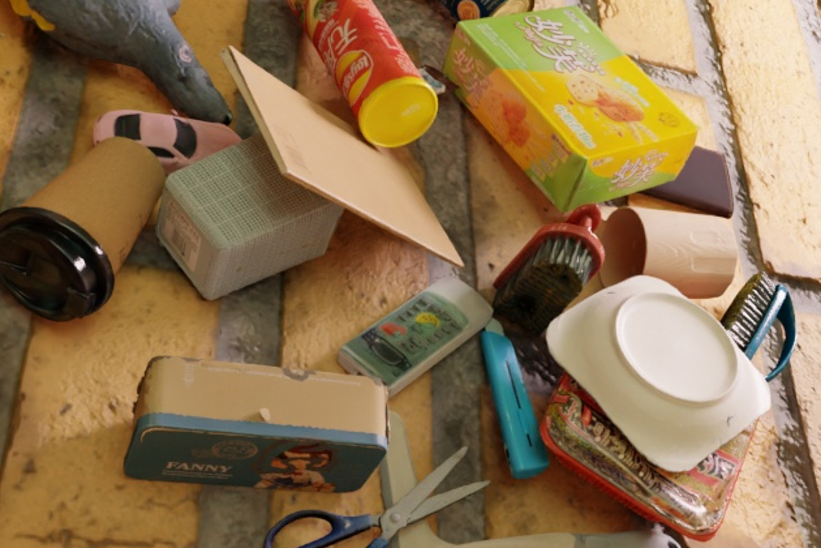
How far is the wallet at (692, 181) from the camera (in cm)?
122.8
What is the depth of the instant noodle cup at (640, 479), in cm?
98.1
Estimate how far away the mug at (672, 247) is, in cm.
111.7
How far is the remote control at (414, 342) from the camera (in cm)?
96.7
